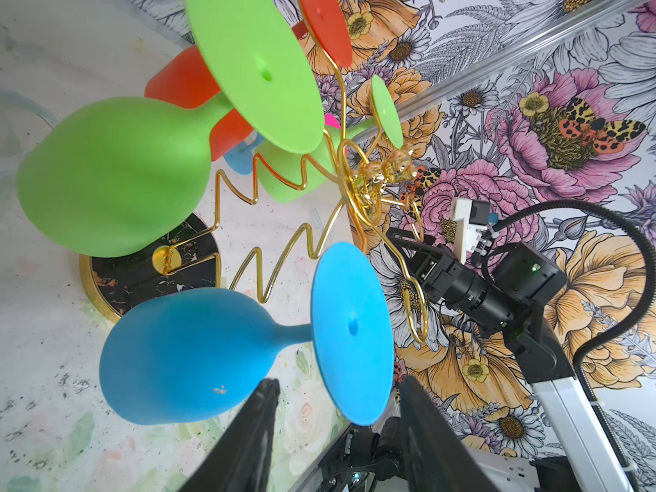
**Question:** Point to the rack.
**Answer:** [134, 277]

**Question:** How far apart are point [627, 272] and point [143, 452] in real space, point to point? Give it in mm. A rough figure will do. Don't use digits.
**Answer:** nine hundred twenty-eight millimetres

